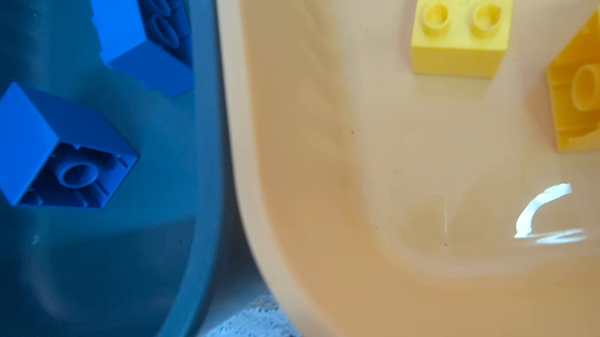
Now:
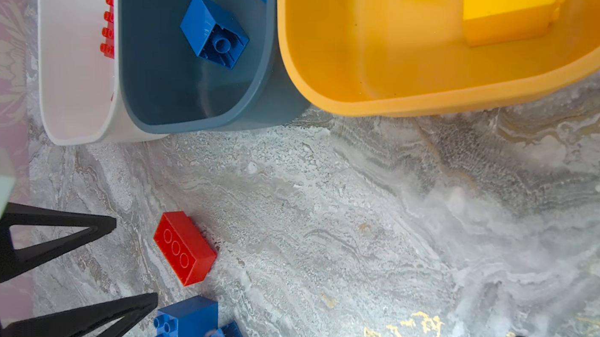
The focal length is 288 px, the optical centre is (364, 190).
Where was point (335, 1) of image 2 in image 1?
[324, 98]
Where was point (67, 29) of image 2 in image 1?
out of view
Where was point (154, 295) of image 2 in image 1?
out of view
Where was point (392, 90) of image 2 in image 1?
[440, 238]
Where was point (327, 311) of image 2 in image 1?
out of view
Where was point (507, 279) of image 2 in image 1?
out of view
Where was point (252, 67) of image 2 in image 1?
[147, 205]
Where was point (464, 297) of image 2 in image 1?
out of view
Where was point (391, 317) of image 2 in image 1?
out of view
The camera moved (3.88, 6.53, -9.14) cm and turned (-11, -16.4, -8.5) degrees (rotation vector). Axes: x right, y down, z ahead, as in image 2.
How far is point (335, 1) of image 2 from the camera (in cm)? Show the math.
Same point in image 1: (324, 98)
Lens distortion: small, but non-square pixels can throw off triangulation
Estimated depth ≈ 18.6 cm
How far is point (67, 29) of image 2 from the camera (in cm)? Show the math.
Same point in image 1: out of view, so can't triangulate
Estimated depth ≈ 31.4 cm
